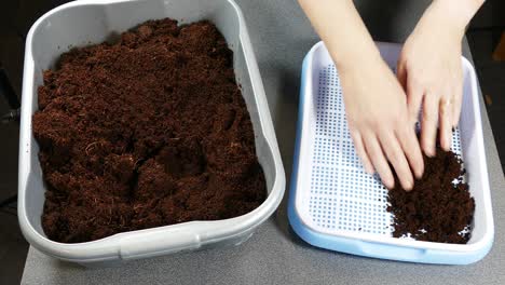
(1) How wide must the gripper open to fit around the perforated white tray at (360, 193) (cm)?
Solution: 29.0 centimeters
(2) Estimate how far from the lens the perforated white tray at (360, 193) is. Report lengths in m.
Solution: 0.977 meters
